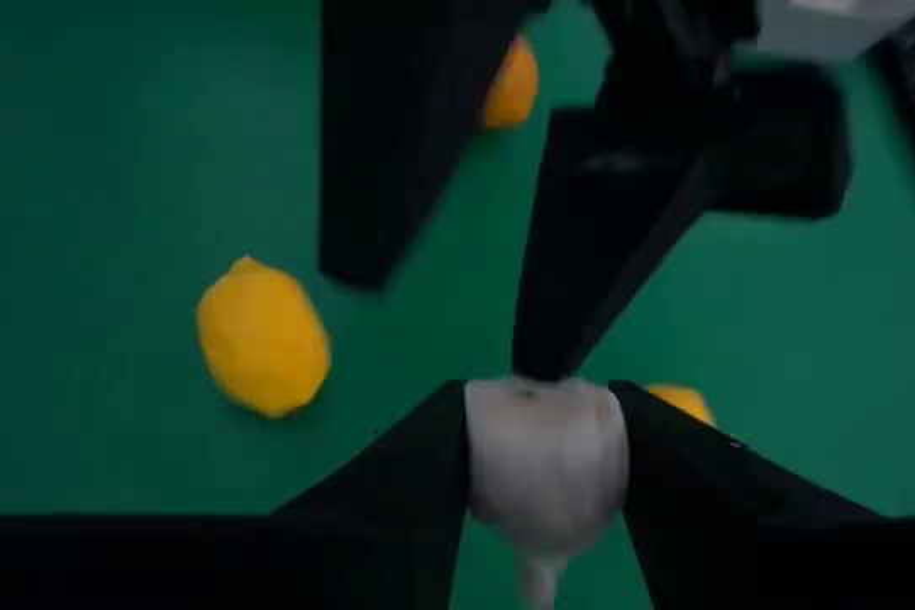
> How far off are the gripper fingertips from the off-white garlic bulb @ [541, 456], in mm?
23 mm.
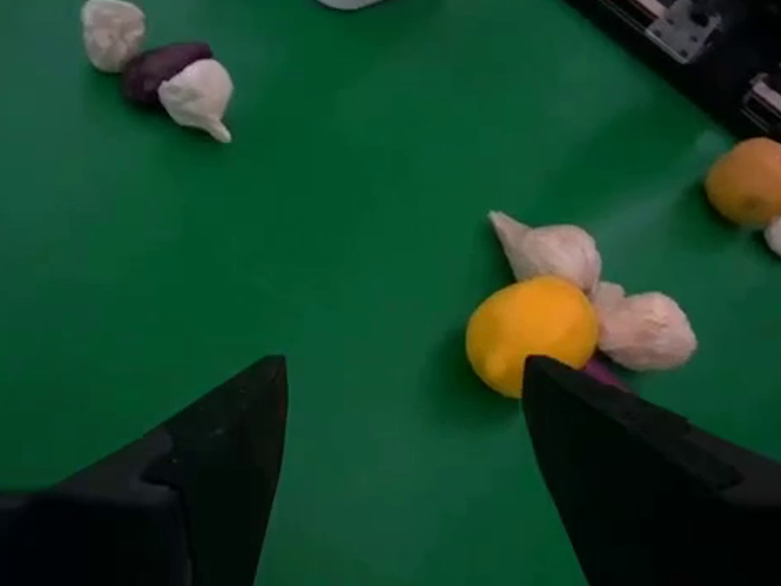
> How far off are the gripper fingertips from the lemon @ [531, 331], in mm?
124 mm.
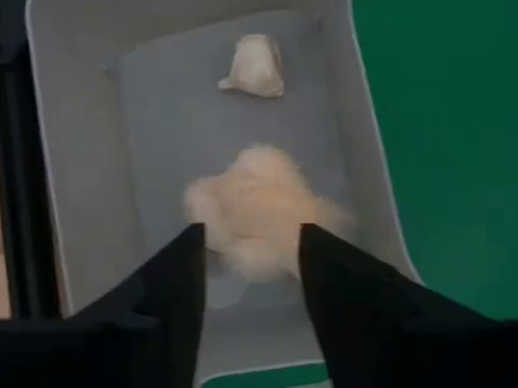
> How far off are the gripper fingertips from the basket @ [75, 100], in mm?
134 mm.
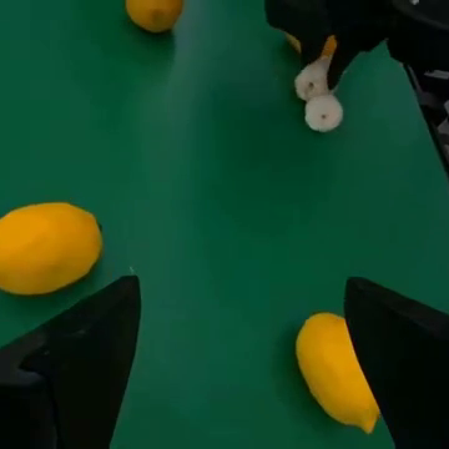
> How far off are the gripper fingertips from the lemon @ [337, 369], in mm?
147 mm.
